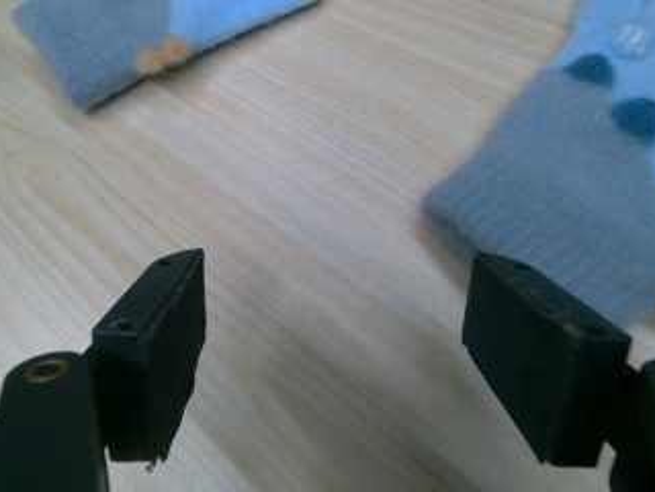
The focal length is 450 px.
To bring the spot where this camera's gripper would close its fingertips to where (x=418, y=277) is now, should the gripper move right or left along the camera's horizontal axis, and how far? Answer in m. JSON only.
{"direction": "right", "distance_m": 0.026}

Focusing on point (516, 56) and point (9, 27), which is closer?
point (516, 56)

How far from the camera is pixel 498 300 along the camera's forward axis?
8.6 centimetres

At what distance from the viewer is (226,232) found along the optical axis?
137mm

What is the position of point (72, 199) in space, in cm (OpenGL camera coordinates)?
(-8.7, 1.6, -14.5)

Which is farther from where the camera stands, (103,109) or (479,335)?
(103,109)

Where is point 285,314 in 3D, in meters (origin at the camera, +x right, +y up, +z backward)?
(-0.012, -0.019, -0.126)

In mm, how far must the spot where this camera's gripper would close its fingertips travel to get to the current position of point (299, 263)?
20

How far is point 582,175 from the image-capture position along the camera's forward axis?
12.0 centimetres

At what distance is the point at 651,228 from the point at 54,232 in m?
0.172

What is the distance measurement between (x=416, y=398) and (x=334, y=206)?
59 mm

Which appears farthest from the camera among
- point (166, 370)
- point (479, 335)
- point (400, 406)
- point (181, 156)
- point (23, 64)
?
point (23, 64)

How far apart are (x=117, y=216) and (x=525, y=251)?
4.77 inches

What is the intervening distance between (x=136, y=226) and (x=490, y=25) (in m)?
0.140

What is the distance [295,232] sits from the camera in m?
0.135

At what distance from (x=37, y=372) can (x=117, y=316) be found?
0.013 m

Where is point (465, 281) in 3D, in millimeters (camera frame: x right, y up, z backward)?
(38, -10, -126)

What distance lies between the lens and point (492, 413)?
0.113 meters

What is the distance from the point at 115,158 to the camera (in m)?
0.150

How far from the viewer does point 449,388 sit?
0.380ft

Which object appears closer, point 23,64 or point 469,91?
point 469,91

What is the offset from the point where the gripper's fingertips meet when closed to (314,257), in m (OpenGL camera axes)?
(-0.004, 0.003, -0.019)

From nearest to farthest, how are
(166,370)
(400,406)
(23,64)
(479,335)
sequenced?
(166,370) < (479,335) < (400,406) < (23,64)

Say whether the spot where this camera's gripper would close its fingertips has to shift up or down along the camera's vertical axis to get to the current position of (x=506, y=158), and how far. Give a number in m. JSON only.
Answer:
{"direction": "up", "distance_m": 0.030}

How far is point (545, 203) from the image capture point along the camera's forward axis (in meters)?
0.116

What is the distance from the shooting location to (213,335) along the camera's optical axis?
0.409ft

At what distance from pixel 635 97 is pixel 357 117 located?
0.253 ft
